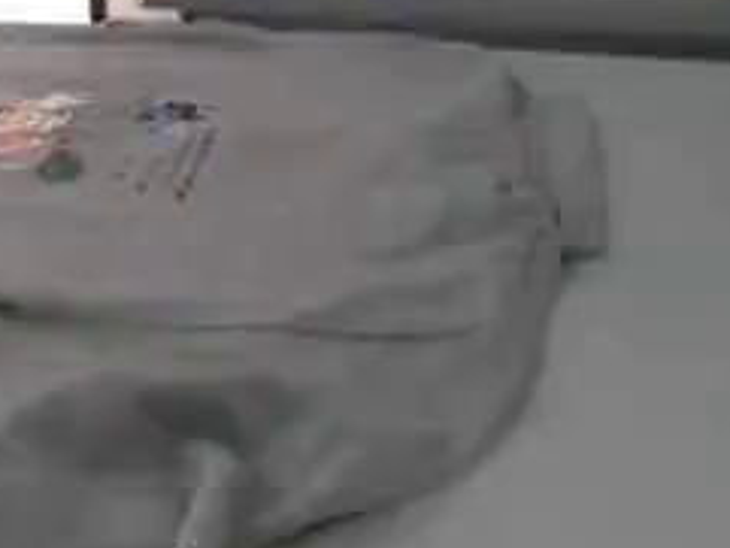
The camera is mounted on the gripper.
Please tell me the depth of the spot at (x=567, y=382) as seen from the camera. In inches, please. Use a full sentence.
The distance from the camera to the spot at (x=567, y=382) comes out to 12.7 in.
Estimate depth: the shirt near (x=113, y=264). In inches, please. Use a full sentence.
The depth at the shirt near (x=113, y=264) is 14.5 in.
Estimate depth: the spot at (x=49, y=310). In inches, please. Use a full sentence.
Looking through the camera, the spot at (x=49, y=310) is about 12.9 in away.
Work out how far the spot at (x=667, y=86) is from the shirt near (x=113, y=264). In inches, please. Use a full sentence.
In the real scene, the spot at (x=667, y=86) and the shirt near (x=113, y=264) are separated by 15.9 in, point to point.
